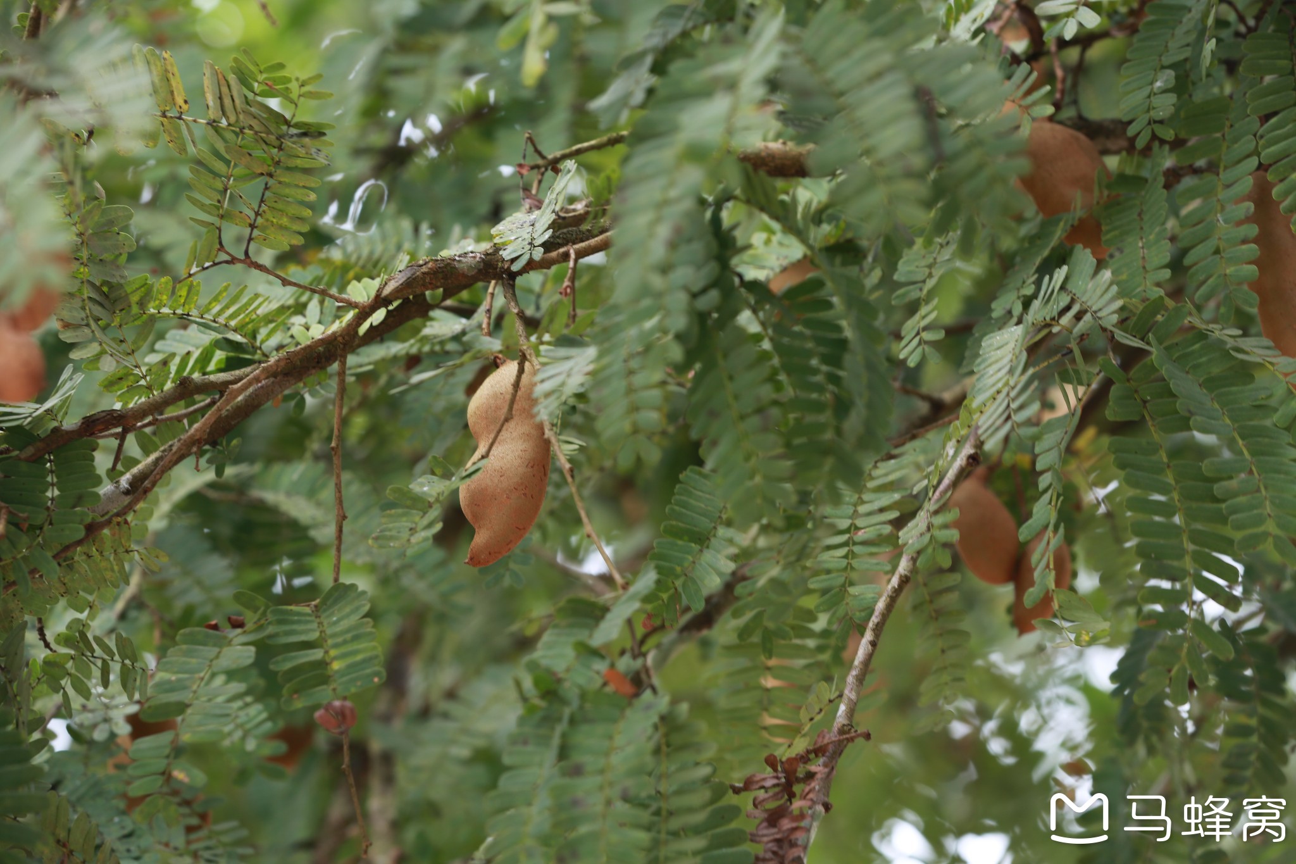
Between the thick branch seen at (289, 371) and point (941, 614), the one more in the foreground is the thick branch seen at (289, 371).
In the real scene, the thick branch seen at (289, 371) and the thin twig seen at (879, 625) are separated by 10.4 inches, point to point.
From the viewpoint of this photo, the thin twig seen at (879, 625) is 24.3 inches away.
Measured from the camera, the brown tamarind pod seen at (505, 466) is 23.0 inches away.
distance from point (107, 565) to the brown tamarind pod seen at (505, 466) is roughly 7.1 inches
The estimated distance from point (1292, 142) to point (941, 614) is 10.4 inches.
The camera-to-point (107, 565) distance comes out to 24.7 inches.
